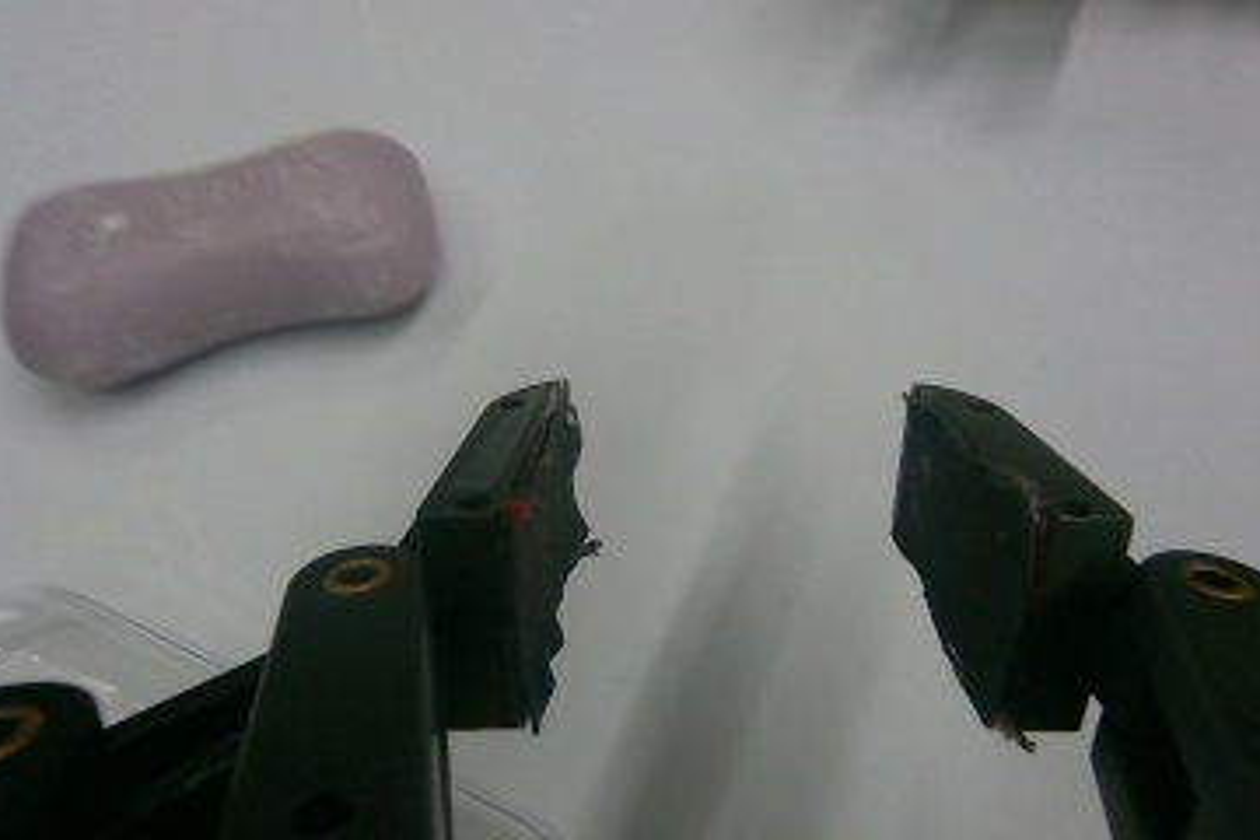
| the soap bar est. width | 3.9 centimeters |
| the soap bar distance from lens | 16.3 centimeters |
